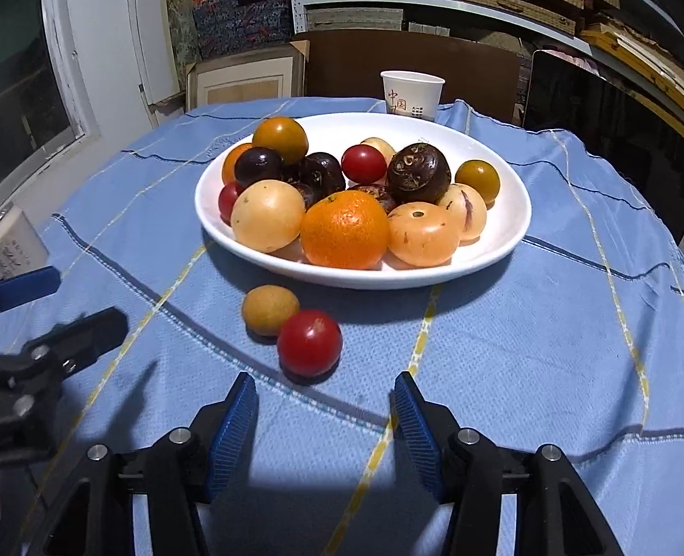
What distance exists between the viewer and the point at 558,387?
0.406ft

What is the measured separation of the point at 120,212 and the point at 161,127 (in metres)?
0.315

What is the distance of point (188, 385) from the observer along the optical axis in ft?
0.431

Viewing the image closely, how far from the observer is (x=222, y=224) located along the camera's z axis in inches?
7.03

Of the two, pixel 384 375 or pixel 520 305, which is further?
pixel 520 305

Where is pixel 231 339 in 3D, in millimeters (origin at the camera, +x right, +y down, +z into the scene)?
(-59, 32, 150)

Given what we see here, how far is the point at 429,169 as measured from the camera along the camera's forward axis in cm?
16.5

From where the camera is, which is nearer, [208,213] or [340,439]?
[340,439]

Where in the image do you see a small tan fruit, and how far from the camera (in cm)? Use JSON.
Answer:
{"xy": [270, 309], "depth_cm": 13.6}

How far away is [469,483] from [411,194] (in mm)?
154

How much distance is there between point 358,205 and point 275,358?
0.086 meters

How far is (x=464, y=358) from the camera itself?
5.53 inches

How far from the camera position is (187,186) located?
10.61 inches

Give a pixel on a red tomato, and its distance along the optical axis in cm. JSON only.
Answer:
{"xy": [308, 342], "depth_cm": 11.9}

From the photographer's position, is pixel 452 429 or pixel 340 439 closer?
pixel 452 429

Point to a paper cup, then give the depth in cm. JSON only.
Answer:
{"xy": [410, 93], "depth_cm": 27.1}

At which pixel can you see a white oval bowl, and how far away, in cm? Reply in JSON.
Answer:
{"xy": [509, 223], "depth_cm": 17.8}

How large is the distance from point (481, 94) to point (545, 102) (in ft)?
0.815

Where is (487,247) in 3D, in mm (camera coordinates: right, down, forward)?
(93, -20, 174)

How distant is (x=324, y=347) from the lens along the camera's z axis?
120 mm

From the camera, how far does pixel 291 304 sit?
14.1cm
